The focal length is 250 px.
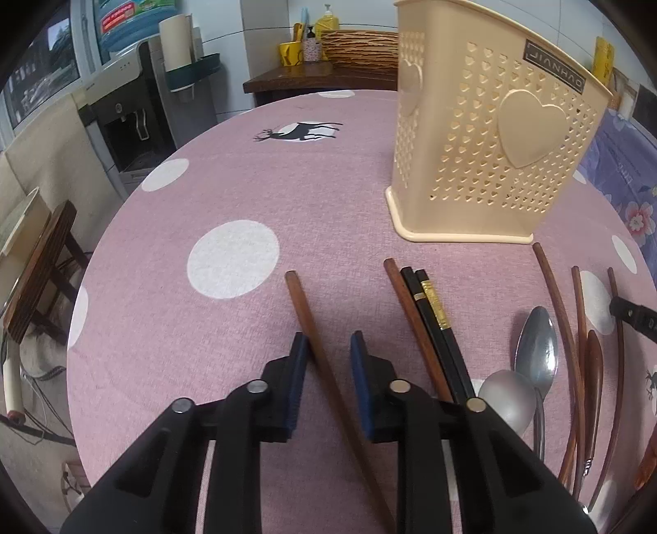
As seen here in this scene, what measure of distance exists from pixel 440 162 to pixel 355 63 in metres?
0.676

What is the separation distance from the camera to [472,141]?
0.337ft

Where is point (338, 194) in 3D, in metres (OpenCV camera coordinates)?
(0.007, -0.067, 0.202)

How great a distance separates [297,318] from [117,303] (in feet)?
0.492

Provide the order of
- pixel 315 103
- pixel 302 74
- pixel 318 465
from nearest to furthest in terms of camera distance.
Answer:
1. pixel 318 465
2. pixel 315 103
3. pixel 302 74

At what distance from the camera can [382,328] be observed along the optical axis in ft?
0.443

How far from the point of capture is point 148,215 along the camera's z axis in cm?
20.5

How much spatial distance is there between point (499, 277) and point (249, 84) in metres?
0.791

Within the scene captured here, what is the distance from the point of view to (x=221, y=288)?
0.152 meters

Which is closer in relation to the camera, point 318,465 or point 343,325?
point 318,465

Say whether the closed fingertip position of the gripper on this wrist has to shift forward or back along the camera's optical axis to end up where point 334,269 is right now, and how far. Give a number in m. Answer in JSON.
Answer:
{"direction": "forward", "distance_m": 0.028}

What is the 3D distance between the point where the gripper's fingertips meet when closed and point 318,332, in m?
0.008

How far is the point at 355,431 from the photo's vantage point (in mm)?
104

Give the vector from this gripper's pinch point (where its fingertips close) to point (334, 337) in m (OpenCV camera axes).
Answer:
(0.003, -0.002, 0.003)

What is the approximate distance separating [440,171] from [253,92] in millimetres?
811

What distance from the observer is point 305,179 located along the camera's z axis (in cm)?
21.6

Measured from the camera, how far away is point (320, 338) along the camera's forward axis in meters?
0.133

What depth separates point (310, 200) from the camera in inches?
7.80

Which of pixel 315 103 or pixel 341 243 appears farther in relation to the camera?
pixel 315 103

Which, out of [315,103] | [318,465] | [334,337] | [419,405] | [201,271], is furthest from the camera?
[315,103]

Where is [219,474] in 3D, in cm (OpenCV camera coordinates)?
(-2.6, 4.7, 4.1)

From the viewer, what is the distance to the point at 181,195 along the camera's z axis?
0.714ft

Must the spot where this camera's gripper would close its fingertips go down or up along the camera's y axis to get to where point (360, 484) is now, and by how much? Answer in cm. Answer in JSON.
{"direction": "down", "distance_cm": 6.4}

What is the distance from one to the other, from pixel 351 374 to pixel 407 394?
5.4 cm

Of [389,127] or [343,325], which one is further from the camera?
[389,127]

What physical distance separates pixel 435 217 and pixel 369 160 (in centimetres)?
11.5

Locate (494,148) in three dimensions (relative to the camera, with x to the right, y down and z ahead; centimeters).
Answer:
(9.1, -7.0, 10.3)
